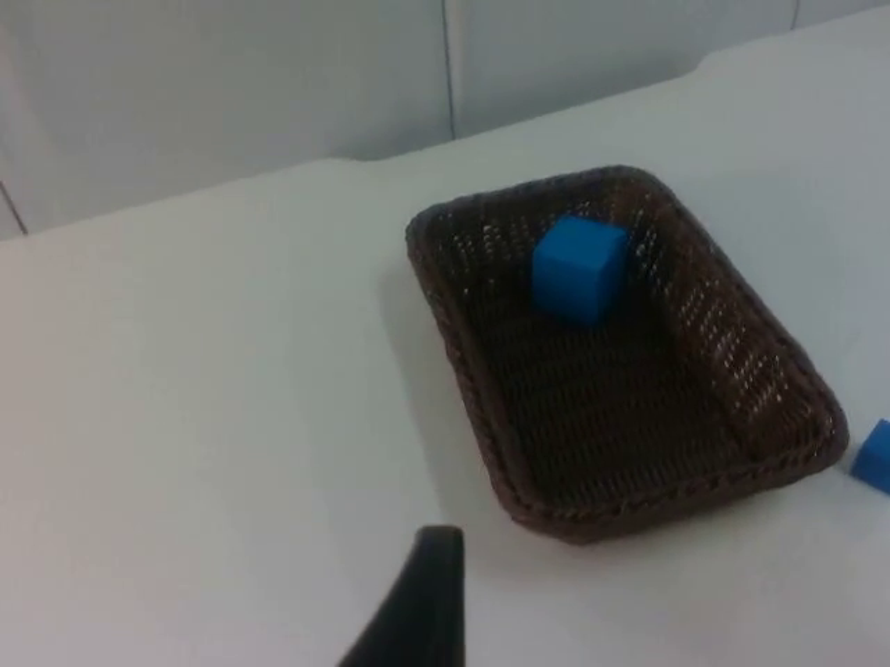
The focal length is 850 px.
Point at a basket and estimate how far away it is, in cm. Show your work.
Location: (684, 406)
Edge pixels: (463, 398), (754, 293)
Size in the image = sqrt((754 - 463)**2 + (398 - 293)**2) = 309 px
True size ~ 19.4 cm
Distance from the camera = focal length * true size / size in the image = 850 * 19.4 / 309 = 53.4 cm
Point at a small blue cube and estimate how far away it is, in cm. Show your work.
Location: (579, 257)
Edge pixels: (565, 317), (590, 219)
Size in the image = sqrt((590 - 565)**2 + (317 - 219)**2) = 101 px
True size ~ 7.0 cm
Distance from the camera = focal length * true size / size in the image = 850 * 7.0 / 101 = 58.9 cm
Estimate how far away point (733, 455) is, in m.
0.51
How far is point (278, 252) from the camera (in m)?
0.69
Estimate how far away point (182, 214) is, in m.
0.74
